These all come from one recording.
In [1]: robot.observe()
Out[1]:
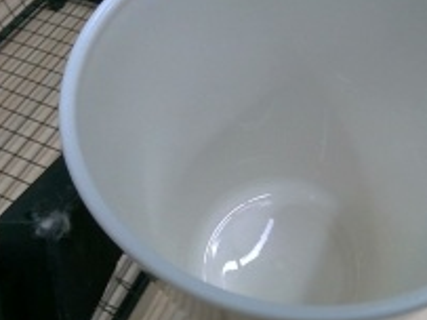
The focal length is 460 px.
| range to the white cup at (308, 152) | 12.2 centimetres. |
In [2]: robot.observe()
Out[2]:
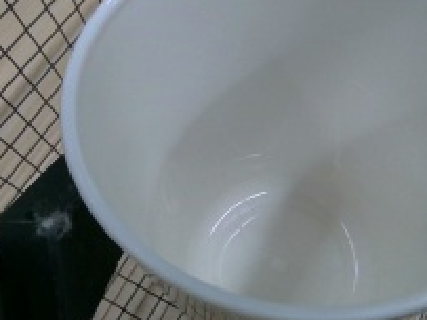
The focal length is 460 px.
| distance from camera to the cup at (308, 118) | 10.5 centimetres. |
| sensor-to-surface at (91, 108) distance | 6.5 centimetres. |
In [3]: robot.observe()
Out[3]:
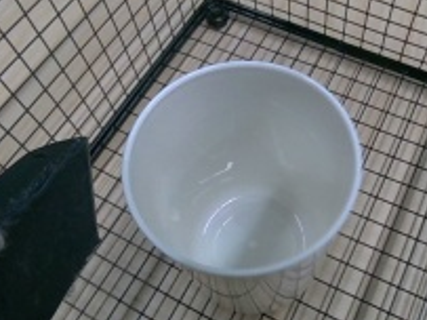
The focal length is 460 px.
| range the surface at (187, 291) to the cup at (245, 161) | 7.2 centimetres. |
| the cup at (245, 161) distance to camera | 21.4 centimetres. |
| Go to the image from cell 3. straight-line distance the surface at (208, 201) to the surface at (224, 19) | 13.5 centimetres. |
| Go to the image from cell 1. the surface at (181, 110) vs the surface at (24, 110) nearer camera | The surface at (181, 110). |
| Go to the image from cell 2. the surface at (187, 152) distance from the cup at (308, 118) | 2.9 centimetres. |
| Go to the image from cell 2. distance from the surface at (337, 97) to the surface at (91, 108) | 5.3 centimetres. |
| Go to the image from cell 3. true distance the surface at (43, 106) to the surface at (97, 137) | 4.9 centimetres. |
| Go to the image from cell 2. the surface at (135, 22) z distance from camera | 7.0 centimetres. |
